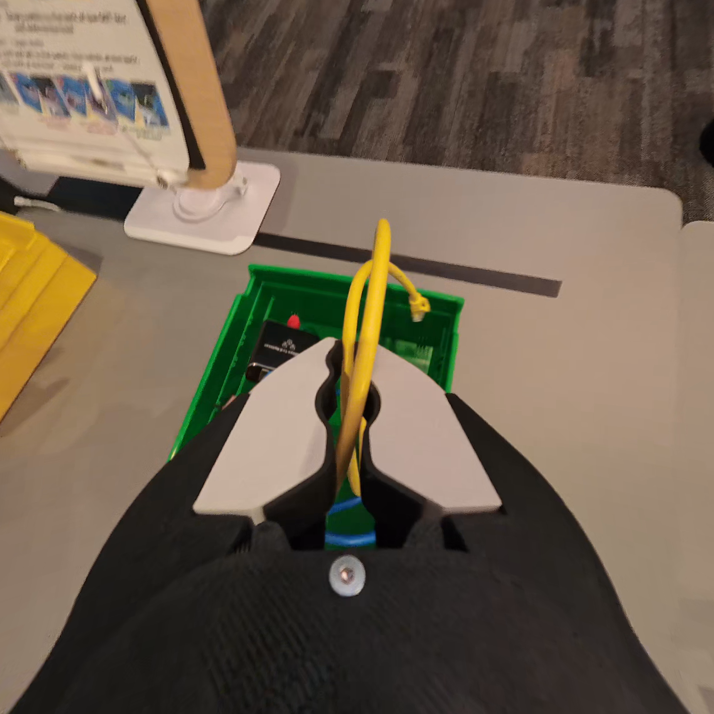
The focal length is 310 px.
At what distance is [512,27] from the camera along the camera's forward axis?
159.6 cm

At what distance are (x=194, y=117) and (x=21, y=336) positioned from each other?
0.363 m

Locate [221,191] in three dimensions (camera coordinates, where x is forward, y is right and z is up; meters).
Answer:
(0.476, -0.209, 0.253)

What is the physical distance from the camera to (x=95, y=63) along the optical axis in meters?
0.261

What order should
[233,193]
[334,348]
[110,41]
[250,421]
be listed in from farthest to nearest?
1. [233,193]
2. [110,41]
3. [334,348]
4. [250,421]

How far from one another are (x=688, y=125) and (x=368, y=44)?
1.545 m

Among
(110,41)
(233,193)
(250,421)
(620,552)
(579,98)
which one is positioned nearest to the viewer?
(250,421)

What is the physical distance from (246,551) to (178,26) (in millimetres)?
344

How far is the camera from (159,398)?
1.274ft

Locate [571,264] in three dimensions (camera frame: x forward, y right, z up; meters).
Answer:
(0.380, 0.259, 0.111)

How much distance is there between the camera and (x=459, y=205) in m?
0.427

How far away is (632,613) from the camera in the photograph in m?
0.272

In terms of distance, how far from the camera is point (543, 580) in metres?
0.053

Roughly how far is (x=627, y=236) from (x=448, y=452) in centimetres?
46.5

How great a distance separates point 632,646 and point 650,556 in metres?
0.355

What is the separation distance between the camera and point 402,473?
0.071 metres

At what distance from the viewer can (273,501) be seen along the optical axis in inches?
2.54

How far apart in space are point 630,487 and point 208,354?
0.484m

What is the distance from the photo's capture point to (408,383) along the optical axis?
101 mm

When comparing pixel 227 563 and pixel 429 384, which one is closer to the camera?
pixel 227 563

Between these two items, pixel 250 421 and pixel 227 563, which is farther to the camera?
pixel 250 421

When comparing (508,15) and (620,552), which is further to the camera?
(508,15)

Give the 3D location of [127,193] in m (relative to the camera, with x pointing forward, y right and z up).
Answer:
(0.511, -0.381, 0.270)
